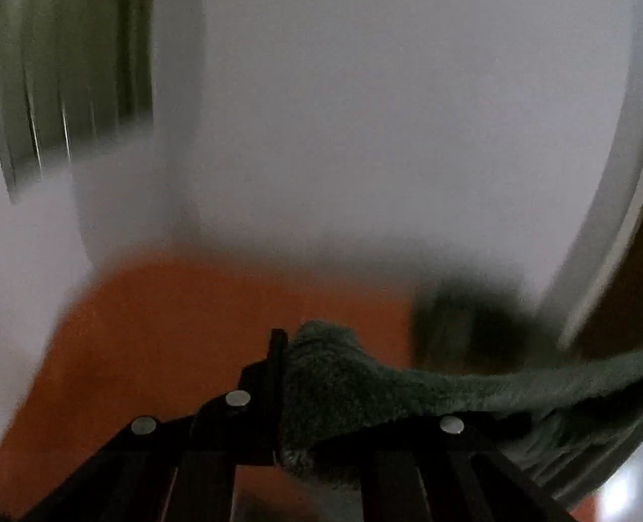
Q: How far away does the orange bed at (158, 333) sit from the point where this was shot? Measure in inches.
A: Roughly 28.2 inches.
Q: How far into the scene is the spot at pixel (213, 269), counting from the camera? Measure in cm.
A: Close to 97.5 centimeters.
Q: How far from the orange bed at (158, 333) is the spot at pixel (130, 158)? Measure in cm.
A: Approximately 56.6 centimeters.
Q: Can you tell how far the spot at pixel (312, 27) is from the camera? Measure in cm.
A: About 66.3 centimeters from the camera.
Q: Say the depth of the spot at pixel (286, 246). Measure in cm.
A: The camera is 104.5 centimeters from the spot at pixel (286, 246).
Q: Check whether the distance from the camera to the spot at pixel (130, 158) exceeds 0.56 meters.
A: yes
